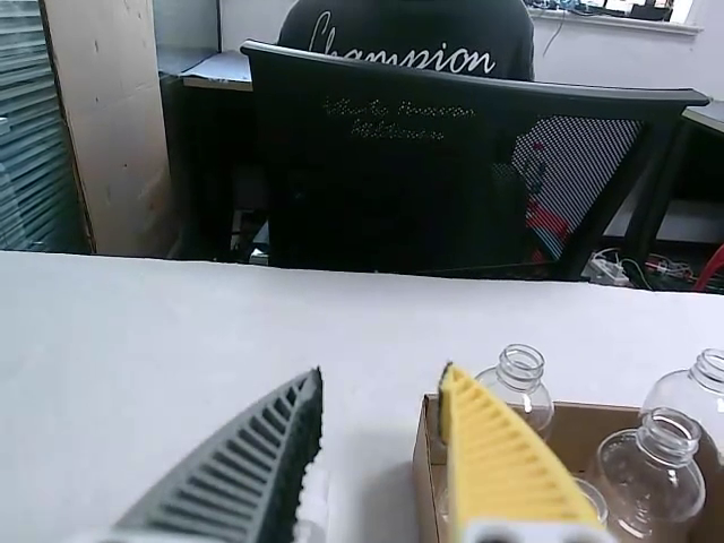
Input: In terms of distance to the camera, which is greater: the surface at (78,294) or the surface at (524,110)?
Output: The surface at (524,110)
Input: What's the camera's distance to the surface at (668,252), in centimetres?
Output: About 164.2 cm
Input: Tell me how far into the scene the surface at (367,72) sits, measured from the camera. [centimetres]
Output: About 54.0 cm
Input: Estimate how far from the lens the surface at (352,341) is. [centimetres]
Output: About 39.5 cm
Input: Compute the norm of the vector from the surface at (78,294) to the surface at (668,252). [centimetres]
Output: About 173.6 cm
